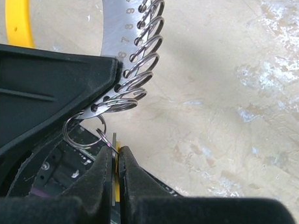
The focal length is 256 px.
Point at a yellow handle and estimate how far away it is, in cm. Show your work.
Pixel: (18, 6)
Opposite edges: (5, 9), (29, 8)
Apparent size = sqrt((29 - 5)^2 + (9 - 8)^2) = 24 px
Physical size ≈ 1.5 cm
Distance = focal length * physical size / apparent size = 256 * 1.5 / 24 = 16.0 cm
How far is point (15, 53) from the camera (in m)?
0.136
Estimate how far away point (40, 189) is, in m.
0.411
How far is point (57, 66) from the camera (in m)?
0.133
